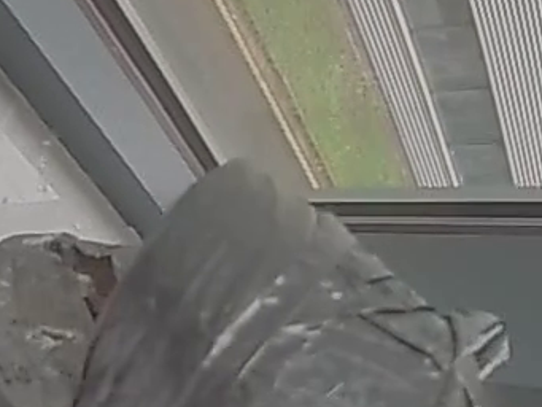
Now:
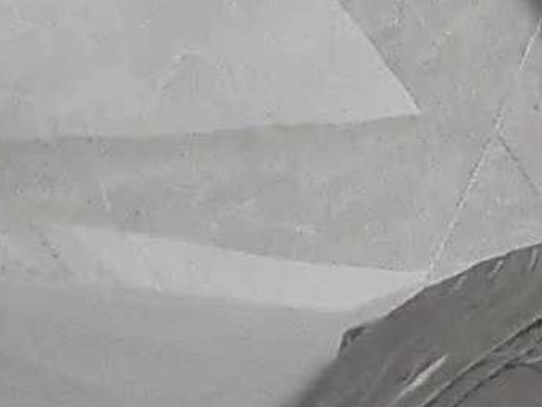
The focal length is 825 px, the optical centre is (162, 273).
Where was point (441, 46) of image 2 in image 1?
out of view
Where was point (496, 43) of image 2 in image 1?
out of view
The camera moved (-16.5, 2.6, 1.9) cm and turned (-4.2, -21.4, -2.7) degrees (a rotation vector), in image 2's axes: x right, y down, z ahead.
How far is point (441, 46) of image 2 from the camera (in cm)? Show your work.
Same point in image 1: out of view, so can't triangulate
Depth by eye ≈ 50.3 cm
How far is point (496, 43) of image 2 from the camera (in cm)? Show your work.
Same point in image 1: out of view, so can't triangulate
Depth by eye ≈ 53.9 cm
